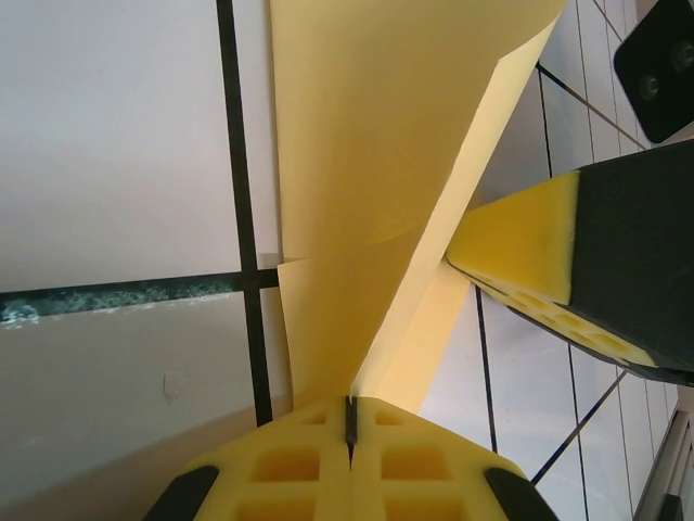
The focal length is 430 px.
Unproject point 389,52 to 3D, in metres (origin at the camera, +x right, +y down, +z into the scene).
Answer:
(0.009, -0.044, 0.090)

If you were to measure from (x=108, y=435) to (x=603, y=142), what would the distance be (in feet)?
1.248

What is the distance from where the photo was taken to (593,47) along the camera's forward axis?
337 mm

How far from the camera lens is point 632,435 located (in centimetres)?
32.8

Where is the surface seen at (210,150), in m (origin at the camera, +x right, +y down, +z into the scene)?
(-0.027, -0.022, 0.085)

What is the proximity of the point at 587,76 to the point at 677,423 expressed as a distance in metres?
0.438

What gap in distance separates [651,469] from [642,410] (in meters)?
0.052

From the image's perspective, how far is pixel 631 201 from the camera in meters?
0.105

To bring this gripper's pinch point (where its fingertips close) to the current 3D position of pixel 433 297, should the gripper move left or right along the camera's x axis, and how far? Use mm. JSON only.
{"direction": "right", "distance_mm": 27}

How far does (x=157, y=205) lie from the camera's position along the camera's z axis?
0.076m

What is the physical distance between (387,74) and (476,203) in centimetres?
8.8

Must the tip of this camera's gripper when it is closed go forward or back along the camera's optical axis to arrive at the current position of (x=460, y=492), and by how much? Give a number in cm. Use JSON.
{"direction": "back", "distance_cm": 3.6}

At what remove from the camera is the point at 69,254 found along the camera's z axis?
0.215 ft

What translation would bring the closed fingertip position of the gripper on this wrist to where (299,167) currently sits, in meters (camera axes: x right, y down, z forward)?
(-0.011, -0.055, 0.001)

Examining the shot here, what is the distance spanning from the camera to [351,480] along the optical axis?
0.061 m

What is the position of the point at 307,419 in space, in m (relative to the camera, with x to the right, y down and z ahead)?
(-0.007, 0.029, 0.080)

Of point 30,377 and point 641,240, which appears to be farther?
point 641,240

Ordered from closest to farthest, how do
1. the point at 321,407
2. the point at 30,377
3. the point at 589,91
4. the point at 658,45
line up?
the point at 30,377, the point at 321,407, the point at 658,45, the point at 589,91

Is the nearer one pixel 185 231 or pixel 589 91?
pixel 185 231

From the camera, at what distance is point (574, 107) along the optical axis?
0.280 m

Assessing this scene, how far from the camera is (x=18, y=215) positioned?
0.201ft

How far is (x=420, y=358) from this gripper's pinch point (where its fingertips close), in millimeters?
43

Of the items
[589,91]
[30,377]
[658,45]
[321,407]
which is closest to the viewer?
[30,377]

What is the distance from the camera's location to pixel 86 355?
2.60 inches

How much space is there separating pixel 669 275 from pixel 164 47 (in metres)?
0.121

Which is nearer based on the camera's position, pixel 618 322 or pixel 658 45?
pixel 618 322

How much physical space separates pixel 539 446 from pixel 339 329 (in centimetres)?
15.0
